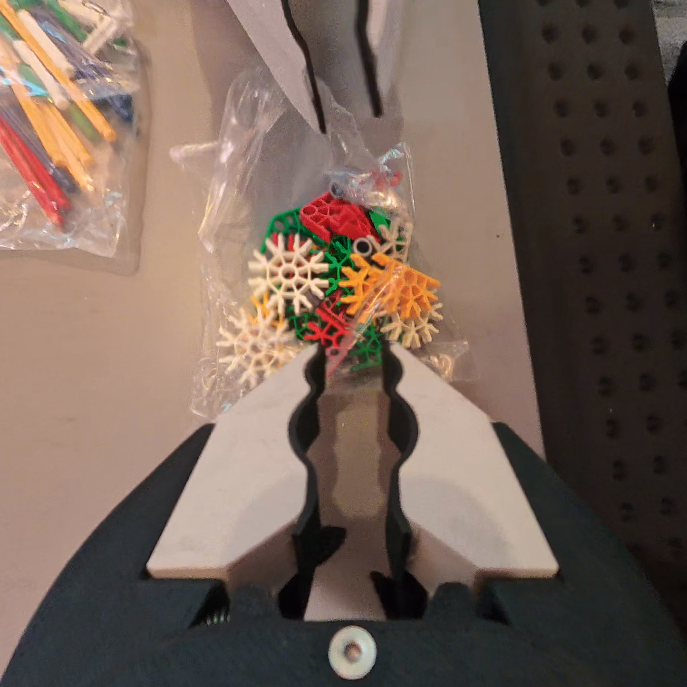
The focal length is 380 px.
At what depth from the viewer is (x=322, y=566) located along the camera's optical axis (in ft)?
0.598

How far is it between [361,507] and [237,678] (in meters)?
0.156

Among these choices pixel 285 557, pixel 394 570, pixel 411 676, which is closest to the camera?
pixel 411 676

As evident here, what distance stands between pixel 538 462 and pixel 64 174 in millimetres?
243

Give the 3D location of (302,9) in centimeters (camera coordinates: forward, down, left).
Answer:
(23.9, -18.3, 2.2)

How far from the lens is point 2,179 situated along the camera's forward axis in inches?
7.98

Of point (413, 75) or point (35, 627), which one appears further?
point (413, 75)

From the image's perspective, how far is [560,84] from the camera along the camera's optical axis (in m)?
0.222

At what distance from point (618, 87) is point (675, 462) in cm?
20.6

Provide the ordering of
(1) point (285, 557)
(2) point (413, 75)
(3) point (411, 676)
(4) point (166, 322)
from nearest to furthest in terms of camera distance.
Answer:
(3) point (411, 676)
(1) point (285, 557)
(4) point (166, 322)
(2) point (413, 75)

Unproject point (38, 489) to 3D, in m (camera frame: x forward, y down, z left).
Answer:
(0.179, 0.071, 0.144)

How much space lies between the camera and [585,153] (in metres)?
0.216

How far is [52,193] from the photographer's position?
200 mm

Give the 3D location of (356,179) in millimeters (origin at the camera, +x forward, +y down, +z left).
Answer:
(200, -78, -7)

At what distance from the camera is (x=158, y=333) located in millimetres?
198

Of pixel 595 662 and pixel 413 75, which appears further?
pixel 413 75

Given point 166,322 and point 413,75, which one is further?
point 413,75

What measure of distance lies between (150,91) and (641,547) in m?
0.347

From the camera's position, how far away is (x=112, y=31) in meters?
0.213

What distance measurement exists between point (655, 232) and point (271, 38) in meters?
0.210

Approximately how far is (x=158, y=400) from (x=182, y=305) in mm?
49

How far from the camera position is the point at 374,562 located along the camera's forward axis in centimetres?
18.5

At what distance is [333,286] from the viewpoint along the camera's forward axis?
0.182m
